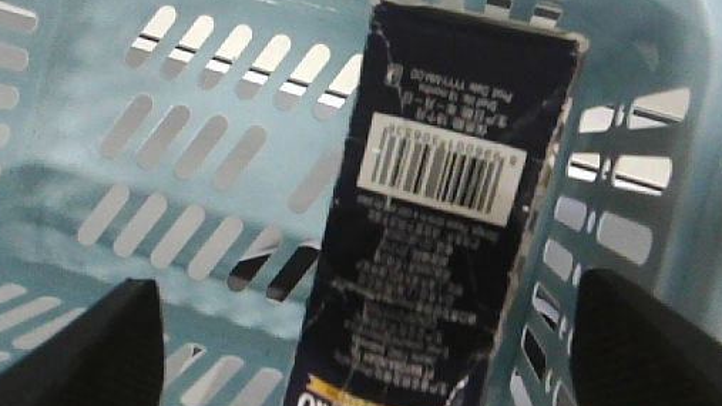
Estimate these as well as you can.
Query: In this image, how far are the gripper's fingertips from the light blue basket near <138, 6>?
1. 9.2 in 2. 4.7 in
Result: 1. 9.2 in
